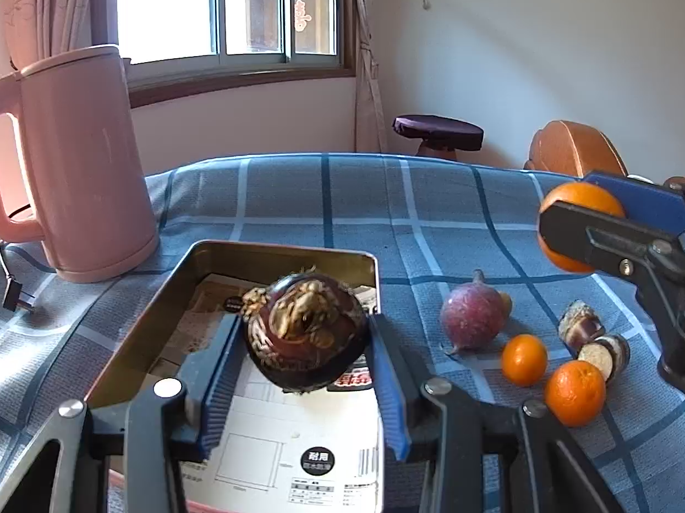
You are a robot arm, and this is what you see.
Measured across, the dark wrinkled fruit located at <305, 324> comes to 0.04m.
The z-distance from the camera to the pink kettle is 0.28m.
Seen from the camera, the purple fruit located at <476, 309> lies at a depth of 0.20m.
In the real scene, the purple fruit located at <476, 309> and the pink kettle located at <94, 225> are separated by 0.33m, point to point.
